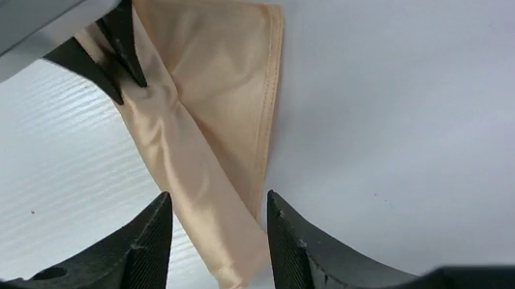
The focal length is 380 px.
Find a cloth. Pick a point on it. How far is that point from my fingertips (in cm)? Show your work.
Where the fingertips would meet: pixel (217, 206), depth ≈ 14.9 cm
Cloth: pixel (208, 51), depth ≈ 25.9 cm
Forward = object depth - fingertip depth = 25.9 - 14.9 = 11.0 cm
Right of the fingertips ≈ -0.8 cm
Down from the fingertips ≈ -9.1 cm
Distance = sqrt(forward^2 + right^2 + down^2) = sqrt(11.0^2 + (-0.8)^2 + (-9.1)^2) = 14.3 cm
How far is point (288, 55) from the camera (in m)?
0.26
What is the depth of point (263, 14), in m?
0.26
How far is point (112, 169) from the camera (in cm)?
26.3
